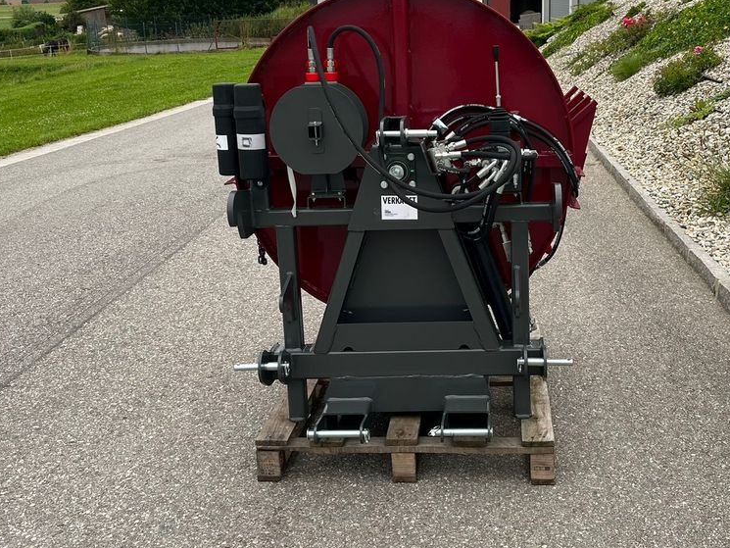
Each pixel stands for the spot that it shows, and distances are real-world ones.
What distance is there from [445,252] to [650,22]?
51.9 ft

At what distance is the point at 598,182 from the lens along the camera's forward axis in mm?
9673

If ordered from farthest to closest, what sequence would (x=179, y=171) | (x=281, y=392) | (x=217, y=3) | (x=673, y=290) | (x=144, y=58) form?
1. (x=217, y=3)
2. (x=144, y=58)
3. (x=179, y=171)
4. (x=673, y=290)
5. (x=281, y=392)

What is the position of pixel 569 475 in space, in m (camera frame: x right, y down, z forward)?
(0.88, 0.87, 3.81)

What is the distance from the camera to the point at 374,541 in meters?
3.44

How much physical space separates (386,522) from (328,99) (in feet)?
5.50

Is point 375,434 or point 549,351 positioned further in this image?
point 549,351

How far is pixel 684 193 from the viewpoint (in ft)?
26.8

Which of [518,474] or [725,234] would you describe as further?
[725,234]

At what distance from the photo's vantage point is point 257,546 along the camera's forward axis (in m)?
3.46

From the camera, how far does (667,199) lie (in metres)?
8.12

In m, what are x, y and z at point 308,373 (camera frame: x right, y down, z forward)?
(-0.24, 0.43, 3.91)

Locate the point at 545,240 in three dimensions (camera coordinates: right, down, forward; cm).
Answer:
(86, -16, 415)

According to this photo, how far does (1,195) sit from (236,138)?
7.64 meters

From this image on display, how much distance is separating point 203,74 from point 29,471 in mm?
26624

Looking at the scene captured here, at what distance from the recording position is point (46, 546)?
3.54 meters

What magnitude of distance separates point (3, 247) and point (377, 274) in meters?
5.23

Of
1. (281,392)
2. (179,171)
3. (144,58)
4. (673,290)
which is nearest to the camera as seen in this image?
(281,392)

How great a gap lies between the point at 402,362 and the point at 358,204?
2.36 feet

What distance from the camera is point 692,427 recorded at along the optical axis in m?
4.12

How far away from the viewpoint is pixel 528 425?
382 cm

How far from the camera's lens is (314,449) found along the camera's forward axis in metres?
3.87

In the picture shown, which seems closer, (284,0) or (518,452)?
(518,452)
